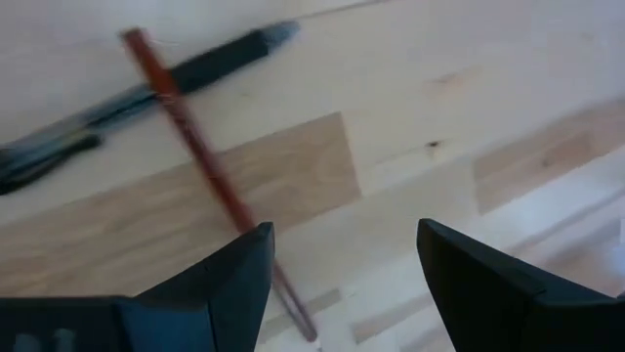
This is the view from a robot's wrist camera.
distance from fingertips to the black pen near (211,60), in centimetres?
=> 8.8
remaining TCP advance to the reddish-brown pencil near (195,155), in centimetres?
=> 3.7
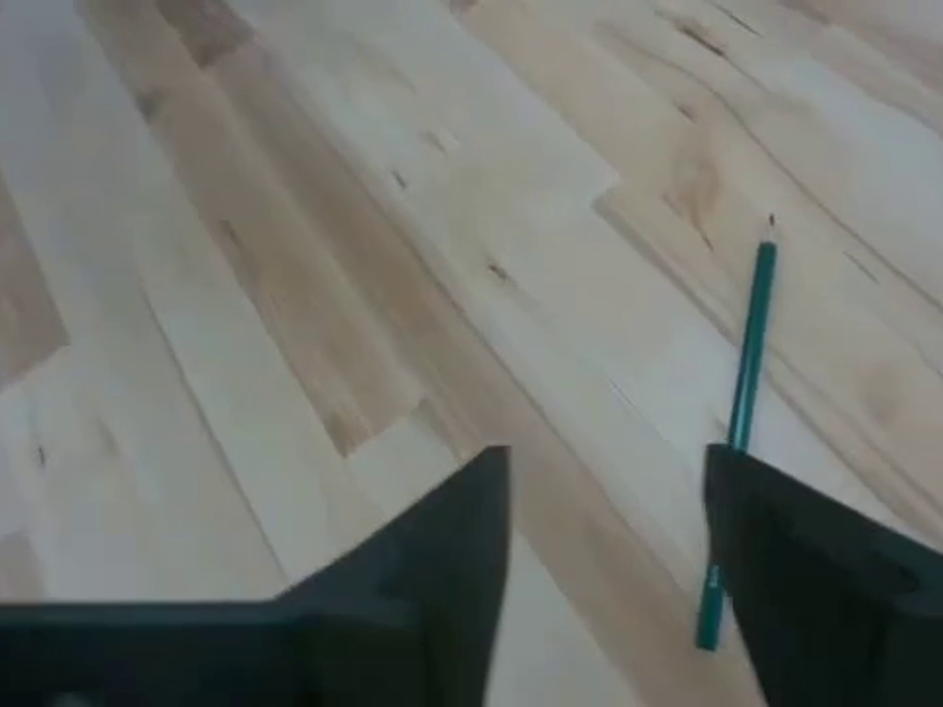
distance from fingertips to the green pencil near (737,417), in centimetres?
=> 15.2
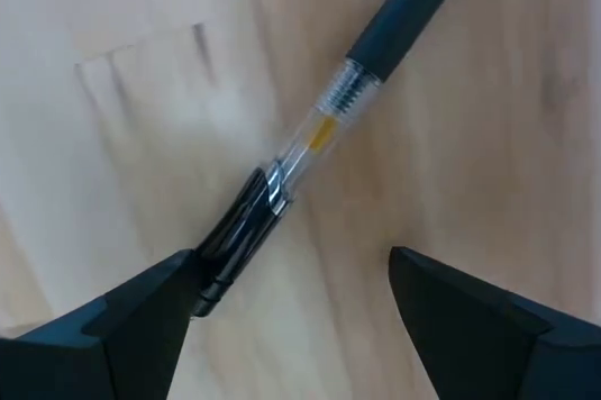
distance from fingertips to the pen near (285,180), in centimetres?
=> 3.0
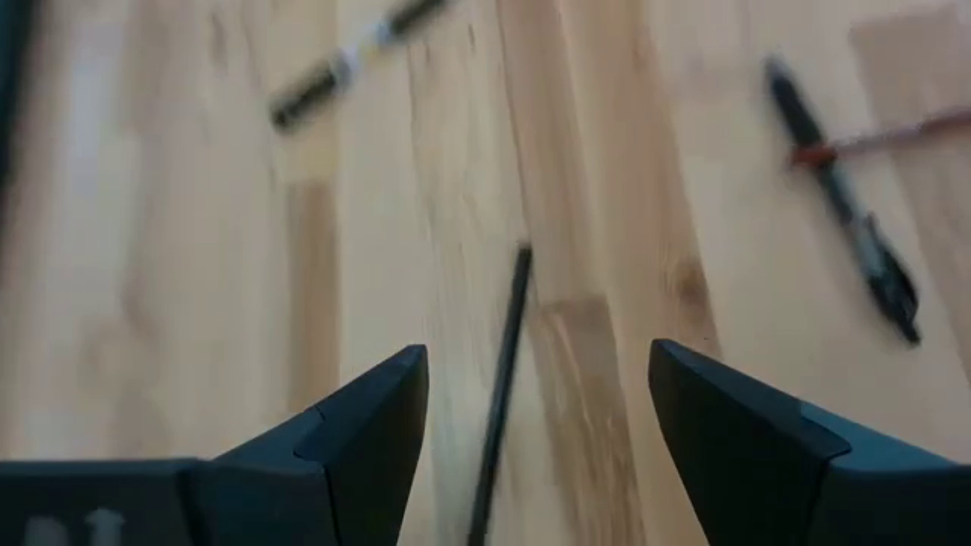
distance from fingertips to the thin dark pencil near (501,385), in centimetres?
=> 11.9
